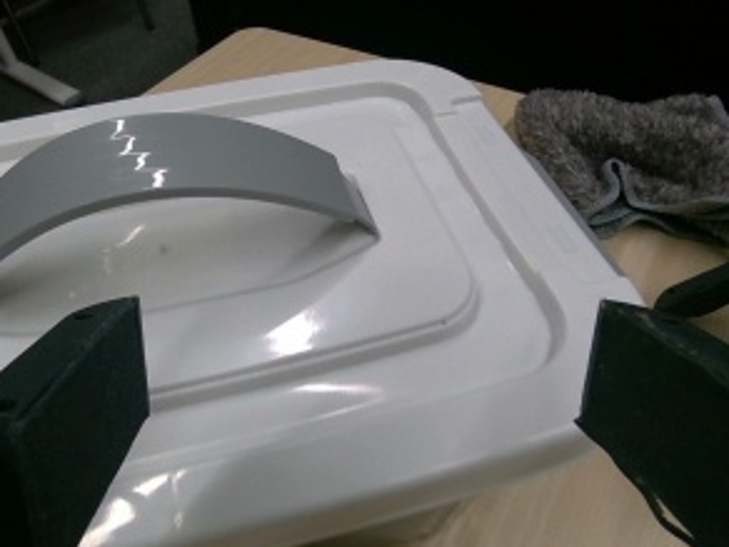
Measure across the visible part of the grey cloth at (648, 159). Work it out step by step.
Real span: about 6.9 cm
Edges: (646, 220), (651, 103)
Span in the image = sqrt((651 - 646)^2 + (220 - 103)^2) = 117 px
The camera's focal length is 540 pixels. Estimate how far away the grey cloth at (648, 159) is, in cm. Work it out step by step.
Distance = focal length * real span / span in the image = 540 * 6.9 / 117 = 31.8 cm
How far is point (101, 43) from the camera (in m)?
1.942
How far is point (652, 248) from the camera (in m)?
0.324
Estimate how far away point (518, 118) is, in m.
0.351
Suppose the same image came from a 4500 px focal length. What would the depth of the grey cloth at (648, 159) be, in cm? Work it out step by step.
Distance = focal length * real span / span in the image = 4500 * 6.9 / 117 = 265.4 cm
